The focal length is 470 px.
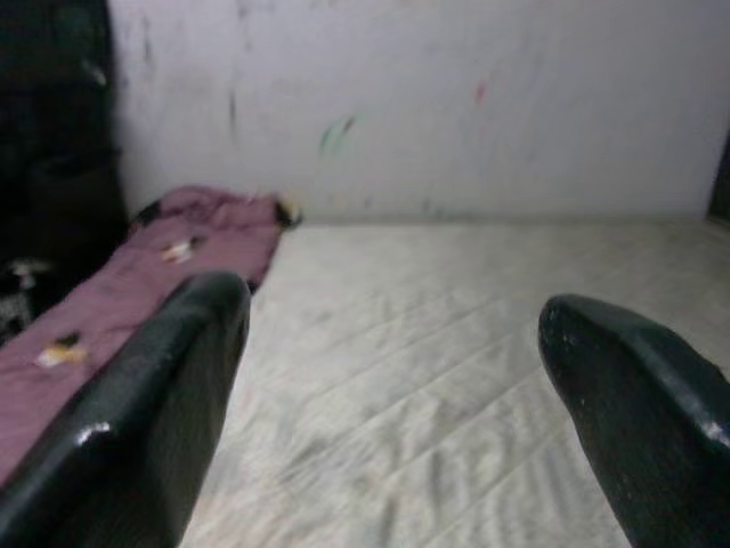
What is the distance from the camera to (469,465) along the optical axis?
0.58 m

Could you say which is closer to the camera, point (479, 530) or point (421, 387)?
point (479, 530)

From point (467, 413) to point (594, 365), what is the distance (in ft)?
2.04

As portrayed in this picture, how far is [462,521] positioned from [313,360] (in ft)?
1.22

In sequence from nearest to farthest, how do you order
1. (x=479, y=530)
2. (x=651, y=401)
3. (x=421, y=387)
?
(x=651, y=401) → (x=479, y=530) → (x=421, y=387)

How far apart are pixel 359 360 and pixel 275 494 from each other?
0.29m

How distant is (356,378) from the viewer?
2.461ft

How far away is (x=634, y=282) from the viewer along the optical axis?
1030 millimetres

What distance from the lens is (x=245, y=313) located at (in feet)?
0.33

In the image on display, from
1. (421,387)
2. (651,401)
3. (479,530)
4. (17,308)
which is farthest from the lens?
(17,308)

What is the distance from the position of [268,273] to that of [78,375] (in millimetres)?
475

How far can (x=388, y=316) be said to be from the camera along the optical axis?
92.4 cm

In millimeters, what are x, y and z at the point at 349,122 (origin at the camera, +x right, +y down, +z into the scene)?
(-52, -435, 1346)

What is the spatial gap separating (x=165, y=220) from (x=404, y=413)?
986mm

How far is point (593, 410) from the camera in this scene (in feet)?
0.27

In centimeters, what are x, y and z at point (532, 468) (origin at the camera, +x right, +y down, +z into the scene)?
(20.5, 24.4, 57.4)

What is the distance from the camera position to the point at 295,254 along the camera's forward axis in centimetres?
123.2

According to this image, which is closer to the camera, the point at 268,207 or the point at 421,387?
the point at 421,387

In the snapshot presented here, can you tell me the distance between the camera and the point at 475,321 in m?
0.90

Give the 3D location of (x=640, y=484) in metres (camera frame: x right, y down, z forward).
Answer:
(0.042, 0.032, 0.070)

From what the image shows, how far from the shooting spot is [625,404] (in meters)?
0.07

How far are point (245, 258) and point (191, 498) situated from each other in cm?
109.4

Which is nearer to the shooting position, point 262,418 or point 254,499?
point 254,499
